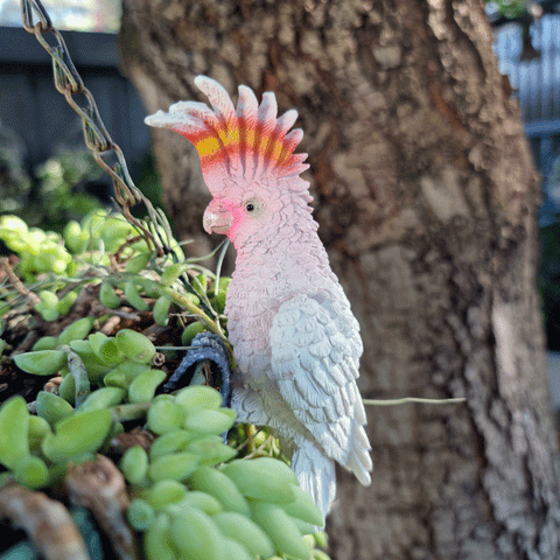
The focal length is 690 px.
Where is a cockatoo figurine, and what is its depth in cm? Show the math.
Position in the image: (279, 286)
Endpoints: (212, 79), (328, 510)
Size in pixels = sqrt((328 - 212)**2 + (510 - 79)**2) = 446 px
Real size ~ 16.0 cm
Depth = focal length * real size / size in pixels = 690 * 16.0 / 446 = 24.8 cm
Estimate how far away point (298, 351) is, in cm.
23.7
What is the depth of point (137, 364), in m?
0.221
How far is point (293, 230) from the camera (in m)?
0.250
